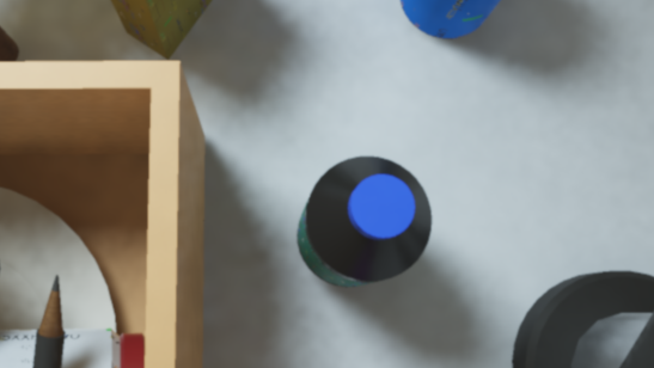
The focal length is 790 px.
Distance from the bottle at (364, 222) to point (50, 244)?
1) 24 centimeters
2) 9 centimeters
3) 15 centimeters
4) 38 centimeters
1
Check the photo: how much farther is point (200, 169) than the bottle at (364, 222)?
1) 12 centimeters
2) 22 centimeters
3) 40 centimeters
1
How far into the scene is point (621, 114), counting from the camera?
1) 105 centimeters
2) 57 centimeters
2
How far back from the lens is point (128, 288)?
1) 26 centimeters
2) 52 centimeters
2
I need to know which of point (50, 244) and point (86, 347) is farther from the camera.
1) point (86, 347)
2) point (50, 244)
2
